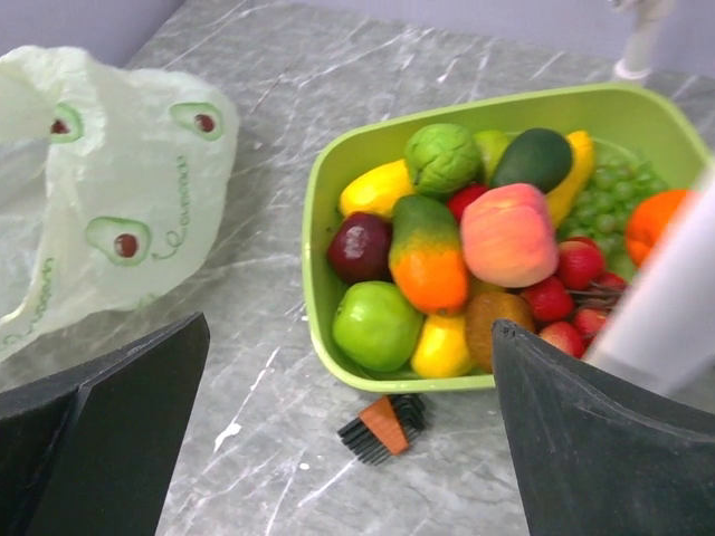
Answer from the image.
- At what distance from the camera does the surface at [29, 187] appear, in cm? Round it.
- 56 centimetres
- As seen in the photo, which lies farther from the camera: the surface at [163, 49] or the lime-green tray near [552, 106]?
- The surface at [163, 49]
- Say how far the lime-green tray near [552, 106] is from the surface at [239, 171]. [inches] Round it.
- 15 inches
